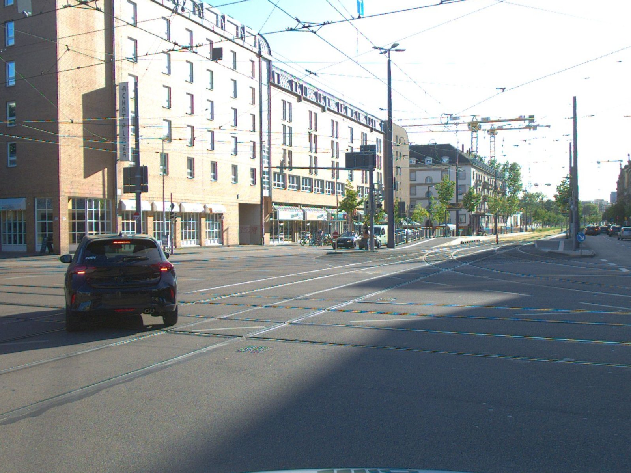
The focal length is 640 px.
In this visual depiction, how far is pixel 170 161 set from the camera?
55.2 meters

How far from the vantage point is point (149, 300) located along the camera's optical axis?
9.80 metres

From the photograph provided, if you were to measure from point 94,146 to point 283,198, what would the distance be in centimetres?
3279

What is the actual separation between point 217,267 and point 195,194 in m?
37.5

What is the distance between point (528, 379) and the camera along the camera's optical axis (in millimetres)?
6070

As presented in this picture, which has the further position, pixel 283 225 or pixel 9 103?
pixel 283 225

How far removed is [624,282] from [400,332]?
9.95m

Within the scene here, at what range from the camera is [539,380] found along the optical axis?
6.01 m

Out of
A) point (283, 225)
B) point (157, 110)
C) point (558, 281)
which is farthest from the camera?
point (283, 225)

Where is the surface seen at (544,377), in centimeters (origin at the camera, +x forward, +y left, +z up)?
(608, -220, -130)

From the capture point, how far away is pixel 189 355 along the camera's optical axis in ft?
24.0

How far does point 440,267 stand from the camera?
21.6 m

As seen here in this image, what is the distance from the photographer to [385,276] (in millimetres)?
18073

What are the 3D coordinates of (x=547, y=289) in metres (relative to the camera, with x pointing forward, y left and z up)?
(13.96, -5.14, -1.13)

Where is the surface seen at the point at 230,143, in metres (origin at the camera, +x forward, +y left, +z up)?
(64.18, 8.57, 8.88)

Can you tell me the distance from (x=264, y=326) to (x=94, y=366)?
297 cm

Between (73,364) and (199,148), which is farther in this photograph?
(199,148)

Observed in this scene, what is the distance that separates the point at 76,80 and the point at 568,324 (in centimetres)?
4309

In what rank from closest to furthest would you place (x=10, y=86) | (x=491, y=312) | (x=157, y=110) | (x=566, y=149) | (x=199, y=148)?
(x=491, y=312) → (x=566, y=149) → (x=10, y=86) → (x=157, y=110) → (x=199, y=148)

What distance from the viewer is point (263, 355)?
23.8 ft

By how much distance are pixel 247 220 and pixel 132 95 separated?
23.4m

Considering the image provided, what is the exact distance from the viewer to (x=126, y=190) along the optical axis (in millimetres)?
50092

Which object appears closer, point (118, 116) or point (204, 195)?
point (118, 116)
